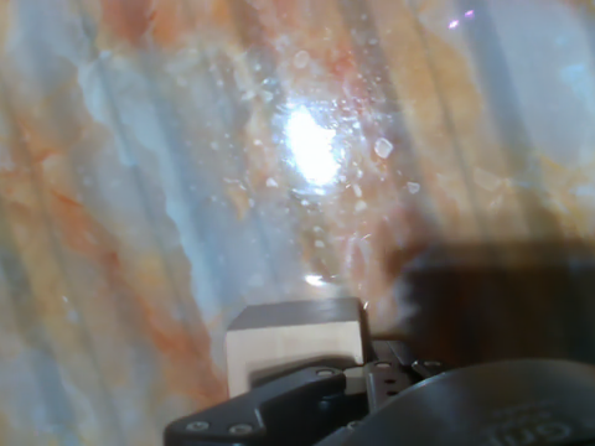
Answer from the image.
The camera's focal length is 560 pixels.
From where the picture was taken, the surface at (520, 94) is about 23 centimetres away.
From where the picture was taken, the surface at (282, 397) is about 13 centimetres away.
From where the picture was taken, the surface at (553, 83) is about 23 centimetres away.
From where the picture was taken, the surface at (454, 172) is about 24 centimetres away.
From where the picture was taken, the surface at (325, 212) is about 24 centimetres away.
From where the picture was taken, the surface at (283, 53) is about 24 centimetres away.
